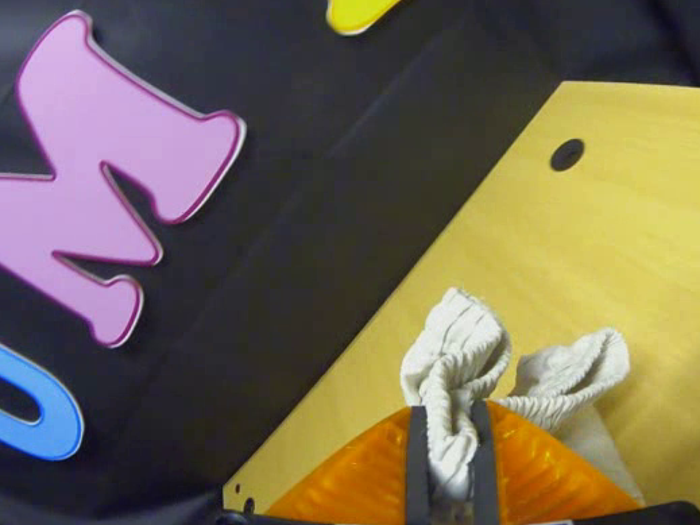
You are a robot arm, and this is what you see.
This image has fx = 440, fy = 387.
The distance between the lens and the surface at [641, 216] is 34 cm.
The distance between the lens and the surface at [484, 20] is 47 cm.
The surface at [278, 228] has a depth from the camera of 51 cm.
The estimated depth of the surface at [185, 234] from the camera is 46 cm.
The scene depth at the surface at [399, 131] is 51 cm.
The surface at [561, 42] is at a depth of 54 cm.
